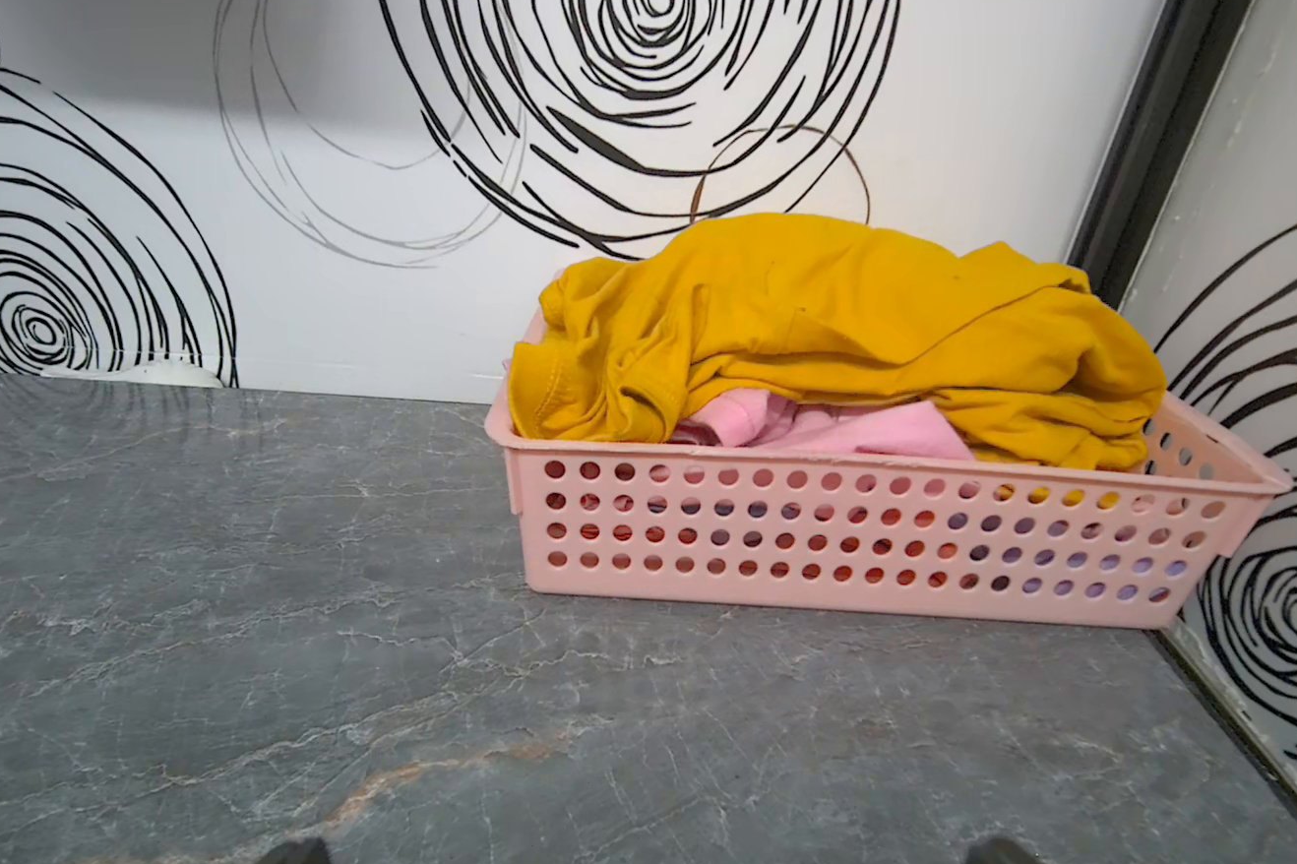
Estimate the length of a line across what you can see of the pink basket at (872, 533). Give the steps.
Actual span ≈ 31.8 cm
Edges: (512, 507), (1261, 512)
Apparent span = sqrt((1261 - 512)^2 + (512 - 507)^2) = 749 px
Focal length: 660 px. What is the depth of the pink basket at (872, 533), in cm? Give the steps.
Depth = focal length * actual span / apparent span = 660 * 31.8 / 749 = 28.0 cm
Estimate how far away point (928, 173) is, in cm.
44.3
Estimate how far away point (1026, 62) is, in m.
0.409
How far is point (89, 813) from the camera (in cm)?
22.1
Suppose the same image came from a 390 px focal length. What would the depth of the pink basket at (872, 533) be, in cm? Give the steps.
Depth = focal length * actual span / apparent span = 390 * 31.8 / 749 = 16.6 cm
